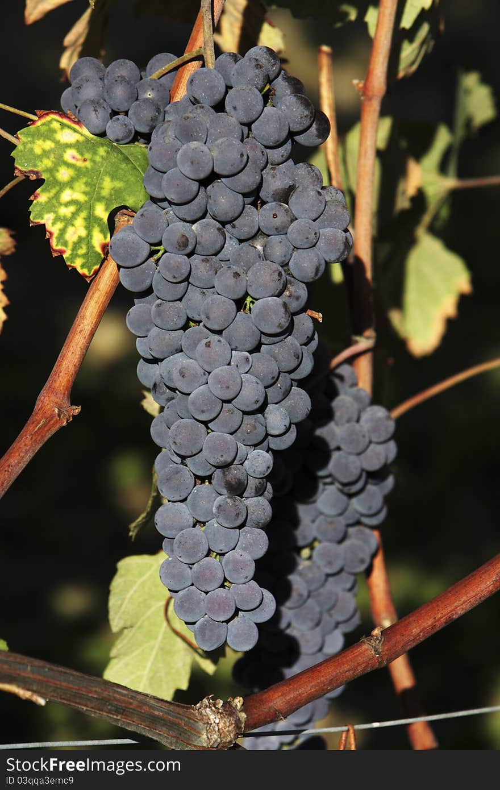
> the camera and the spot at column 318, row 197 less than 94 cm apart? Answer yes or no.
yes
> the camera and the bunch of dark purple grapes at column 228, row 322 less than 68 cm apart? Answer yes or no.
yes
> the camera and the spot at column 232, row 465 less than 100 cm apart? Answer yes or no.
yes
> the camera and the spot at column 198, row 252 less than 30 cm apart? Answer yes or no.
no
> the camera and the spot at column 174, row 335 less than 80 cm apart? Answer yes or no.
yes
